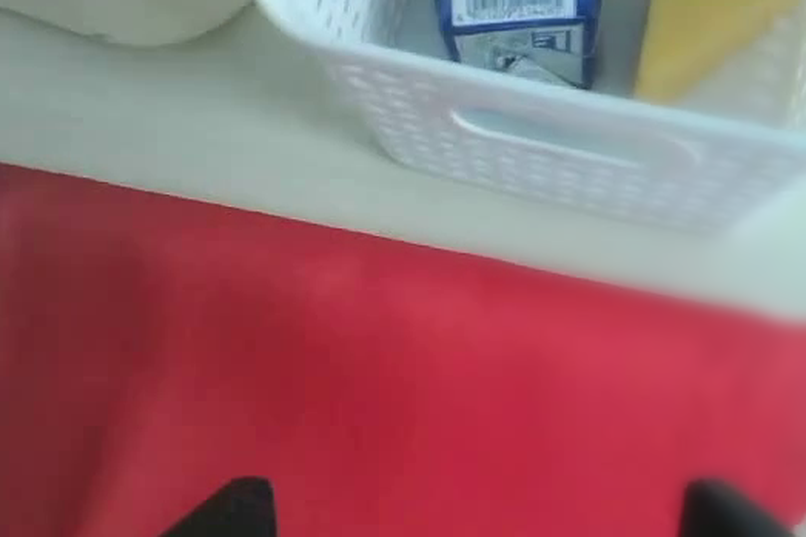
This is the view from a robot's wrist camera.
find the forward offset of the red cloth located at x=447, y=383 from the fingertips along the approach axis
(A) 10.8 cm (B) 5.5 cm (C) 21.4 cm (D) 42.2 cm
A
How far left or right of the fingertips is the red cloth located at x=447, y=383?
Left: 0.9 cm.
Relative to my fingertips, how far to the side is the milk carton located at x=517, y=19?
Right: 1.1 cm.
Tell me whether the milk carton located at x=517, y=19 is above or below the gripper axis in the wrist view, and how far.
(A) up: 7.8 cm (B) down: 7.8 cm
A
